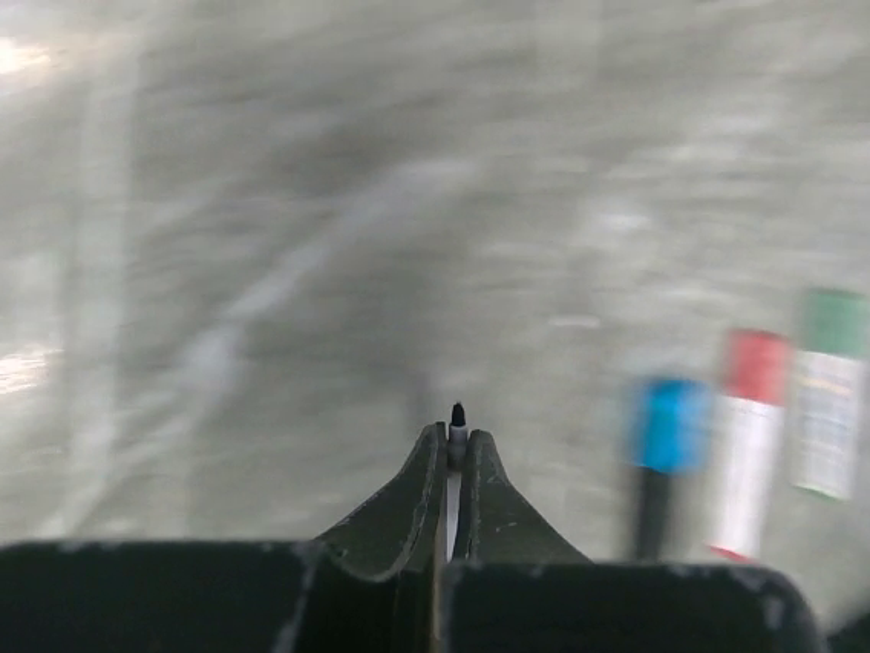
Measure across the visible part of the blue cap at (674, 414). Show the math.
Real span: about 4.2 cm
Edges: (671, 473), (676, 379)
Apparent span = sqrt((676 - 671)^2 + (473 - 379)^2) = 94 px
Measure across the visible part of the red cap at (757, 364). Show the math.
Real span: about 3.4 cm
Edges: (753, 400), (762, 331)
Apparent span = sqrt((762 - 753)^2 + (400 - 331)^2) = 70 px
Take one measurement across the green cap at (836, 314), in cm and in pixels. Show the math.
Real span: about 3.3 cm
Edges: (833, 353), (838, 290)
Apparent span = sqrt((838 - 833)^2 + (353 - 290)^2) = 63 px
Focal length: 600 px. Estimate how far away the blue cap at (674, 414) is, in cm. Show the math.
Distance = focal length * real span / apparent span = 600 * 4.2 / 94 = 26.8 cm
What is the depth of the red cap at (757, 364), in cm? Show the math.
Distance = focal length * real span / apparent span = 600 * 3.4 / 70 = 29.1 cm
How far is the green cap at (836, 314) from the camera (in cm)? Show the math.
Distance = focal length * real span / apparent span = 600 * 3.3 / 63 = 31.4 cm
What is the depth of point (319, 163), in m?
0.161
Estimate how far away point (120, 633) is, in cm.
3.1
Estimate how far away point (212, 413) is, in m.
0.170
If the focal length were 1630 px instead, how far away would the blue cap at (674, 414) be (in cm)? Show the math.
Distance = focal length * real span / apparent span = 1630 * 4.2 / 94 = 72.8 cm
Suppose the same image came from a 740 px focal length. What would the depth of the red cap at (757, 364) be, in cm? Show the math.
Distance = focal length * real span / apparent span = 740 * 3.4 / 70 = 35.9 cm
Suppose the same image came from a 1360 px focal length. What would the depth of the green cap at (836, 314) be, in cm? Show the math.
Distance = focal length * real span / apparent span = 1360 * 3.3 / 63 = 71.2 cm
